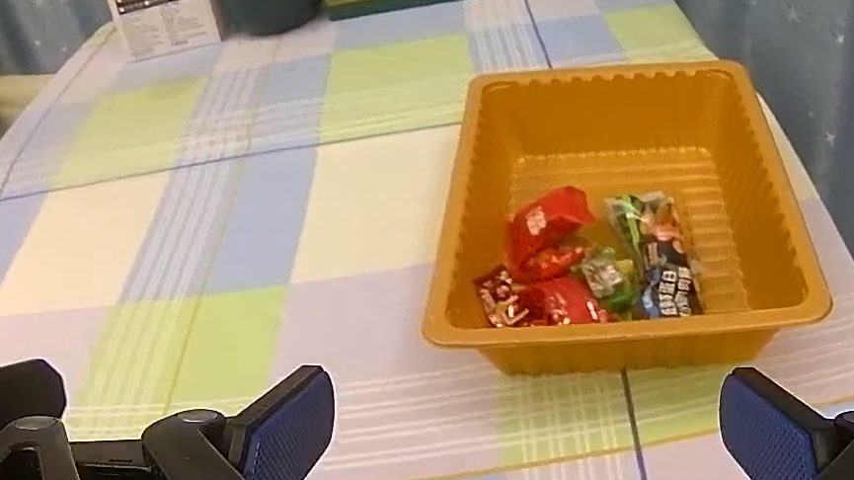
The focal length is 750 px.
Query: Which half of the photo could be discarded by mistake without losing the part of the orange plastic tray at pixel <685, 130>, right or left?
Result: left
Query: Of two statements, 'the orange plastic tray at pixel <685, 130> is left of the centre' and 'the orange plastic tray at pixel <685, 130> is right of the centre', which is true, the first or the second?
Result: the second
